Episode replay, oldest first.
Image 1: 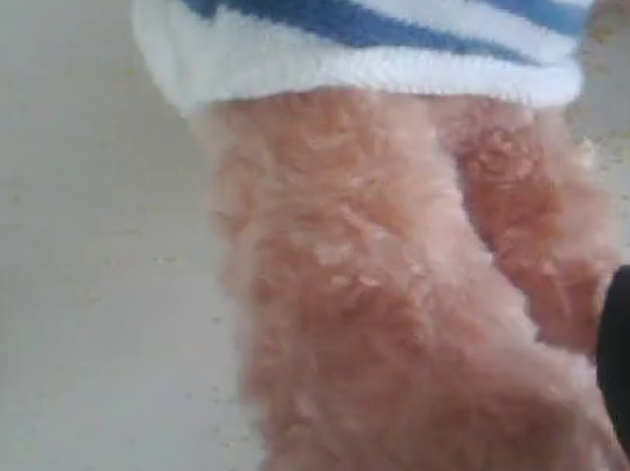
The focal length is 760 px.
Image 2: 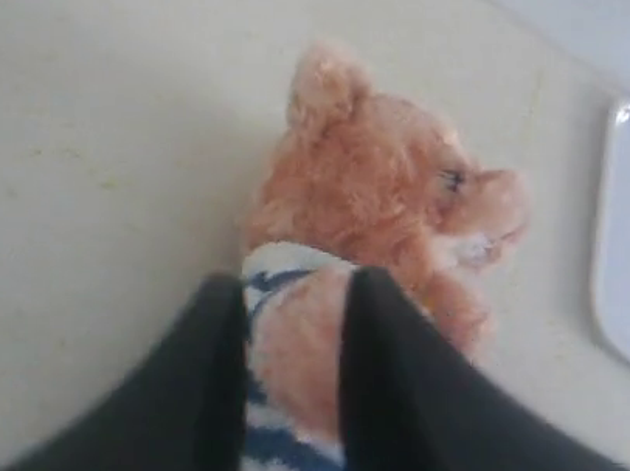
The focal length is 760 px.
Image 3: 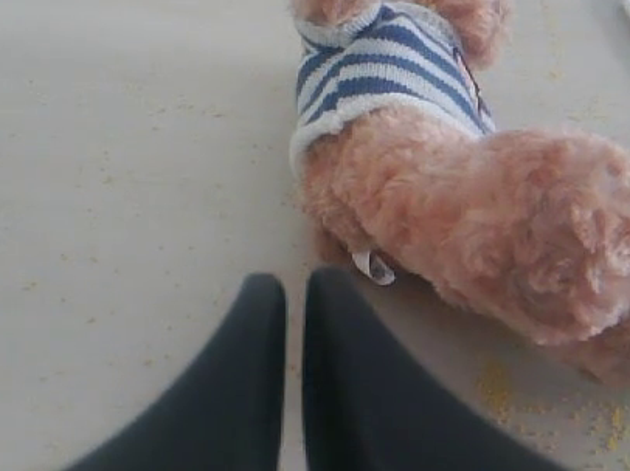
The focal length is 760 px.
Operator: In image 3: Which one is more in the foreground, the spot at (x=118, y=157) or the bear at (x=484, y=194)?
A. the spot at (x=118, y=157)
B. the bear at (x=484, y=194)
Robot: B
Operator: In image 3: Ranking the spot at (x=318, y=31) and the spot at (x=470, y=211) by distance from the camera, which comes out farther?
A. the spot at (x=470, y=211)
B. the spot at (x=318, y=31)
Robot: B
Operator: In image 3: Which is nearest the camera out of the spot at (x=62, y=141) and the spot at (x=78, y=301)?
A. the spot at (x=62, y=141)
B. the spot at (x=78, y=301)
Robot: B
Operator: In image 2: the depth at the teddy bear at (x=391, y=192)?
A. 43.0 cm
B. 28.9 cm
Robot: B
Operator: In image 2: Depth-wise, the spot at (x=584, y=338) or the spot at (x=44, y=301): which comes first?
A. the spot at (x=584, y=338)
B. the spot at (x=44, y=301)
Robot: B
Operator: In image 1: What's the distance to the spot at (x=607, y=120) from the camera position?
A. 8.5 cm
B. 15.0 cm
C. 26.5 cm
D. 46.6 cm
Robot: C
